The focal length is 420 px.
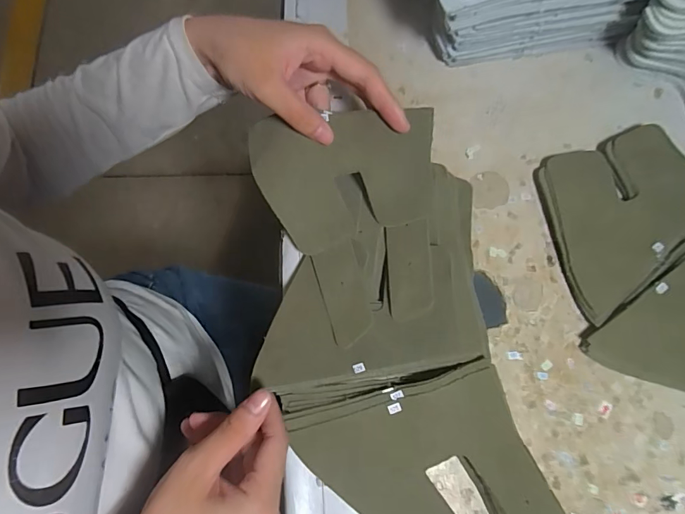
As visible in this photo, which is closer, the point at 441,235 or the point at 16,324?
the point at 16,324

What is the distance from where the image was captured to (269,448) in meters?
0.25

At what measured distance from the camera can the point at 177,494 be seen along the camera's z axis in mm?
221

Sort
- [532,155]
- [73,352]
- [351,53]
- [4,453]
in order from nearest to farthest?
[4,453], [73,352], [351,53], [532,155]

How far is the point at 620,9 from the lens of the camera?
0.33 m

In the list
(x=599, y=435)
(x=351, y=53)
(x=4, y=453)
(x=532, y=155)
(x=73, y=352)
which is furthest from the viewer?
(x=532, y=155)

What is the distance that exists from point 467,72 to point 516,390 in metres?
0.26

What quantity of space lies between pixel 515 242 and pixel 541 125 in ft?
0.35

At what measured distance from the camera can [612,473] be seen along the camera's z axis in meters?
0.29

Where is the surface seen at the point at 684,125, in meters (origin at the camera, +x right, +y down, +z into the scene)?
(0.277, -0.107, 0.365)

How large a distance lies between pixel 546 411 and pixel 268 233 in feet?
3.25

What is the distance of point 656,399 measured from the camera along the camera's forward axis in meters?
0.31

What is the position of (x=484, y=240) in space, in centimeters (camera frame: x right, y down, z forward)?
(10.7, -1.3, 32.8)

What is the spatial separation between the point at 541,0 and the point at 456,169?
12.4cm

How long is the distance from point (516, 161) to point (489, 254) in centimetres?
8.3

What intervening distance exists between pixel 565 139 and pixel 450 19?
136 mm

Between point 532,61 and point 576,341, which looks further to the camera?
point 532,61

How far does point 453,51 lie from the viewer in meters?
0.35

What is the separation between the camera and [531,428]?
0.30m

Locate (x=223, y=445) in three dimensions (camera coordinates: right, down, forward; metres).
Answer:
(-0.067, 0.106, 0.234)

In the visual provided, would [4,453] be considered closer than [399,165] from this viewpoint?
Yes

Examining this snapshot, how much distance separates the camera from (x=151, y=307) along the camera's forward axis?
0.40m

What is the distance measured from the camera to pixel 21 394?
0.17m
